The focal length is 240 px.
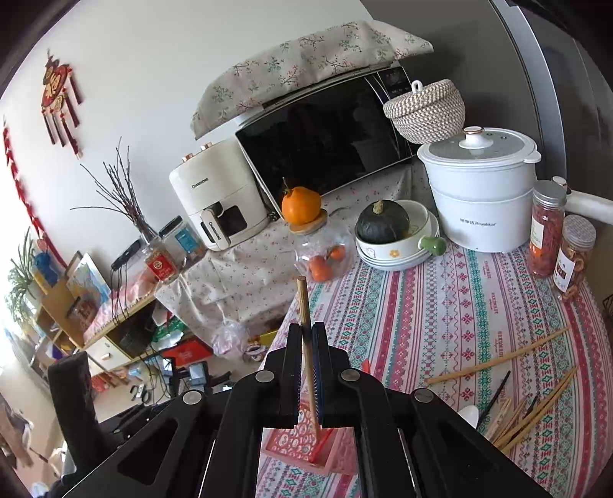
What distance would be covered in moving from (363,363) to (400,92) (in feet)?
1.926

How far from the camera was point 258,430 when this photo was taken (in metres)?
0.061

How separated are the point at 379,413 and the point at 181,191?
0.702m

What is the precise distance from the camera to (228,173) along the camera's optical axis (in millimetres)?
578

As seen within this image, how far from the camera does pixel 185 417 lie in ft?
0.186

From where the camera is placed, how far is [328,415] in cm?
6.6

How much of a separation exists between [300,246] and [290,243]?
196 mm

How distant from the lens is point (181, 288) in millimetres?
699

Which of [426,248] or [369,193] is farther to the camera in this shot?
[369,193]

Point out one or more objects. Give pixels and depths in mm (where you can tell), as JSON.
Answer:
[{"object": "basket", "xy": [299, 440], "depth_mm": 220}, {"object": "wooden chopstick", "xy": [302, 306]}]

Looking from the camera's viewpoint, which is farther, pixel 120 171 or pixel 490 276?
pixel 120 171

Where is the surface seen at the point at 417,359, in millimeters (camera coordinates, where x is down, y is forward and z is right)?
(124, 283, 151)

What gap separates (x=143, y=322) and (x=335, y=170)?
3.356 ft

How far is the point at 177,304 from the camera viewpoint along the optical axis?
0.726 m

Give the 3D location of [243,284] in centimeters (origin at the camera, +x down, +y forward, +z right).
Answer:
(4.4, 69.6, -19.4)

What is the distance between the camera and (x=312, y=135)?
0.482 m

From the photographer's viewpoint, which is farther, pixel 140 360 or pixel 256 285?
pixel 140 360

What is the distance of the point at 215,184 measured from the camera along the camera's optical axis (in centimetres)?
57.1
